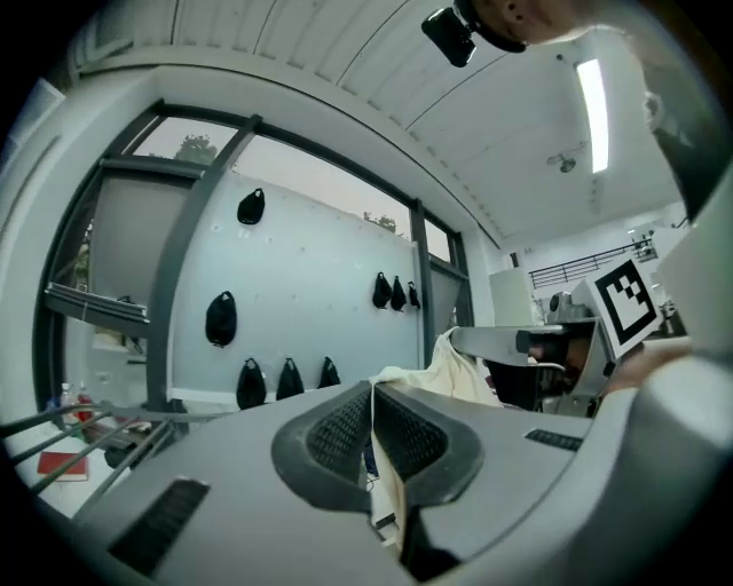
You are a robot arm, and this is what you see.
The depth gap between the point at (x=275, y=173) and the farther point at (x=467, y=203) is 88.8 cm.
The extra depth of the point at (x=379, y=177) over the point at (x=322, y=248) is 42.5 cm.
Taking depth into account, the point at (x=236, y=184) and the point at (x=275, y=173) are 28.9 cm apart.
The scene depth at the point at (x=236, y=184) is 77.8 cm.
Looking at the point at (x=339, y=253) and the point at (x=410, y=284), the one further back is the point at (x=410, y=284).
Going straight from the point at (x=467, y=203) to the point at (x=410, y=284) covers 144.1 cm.
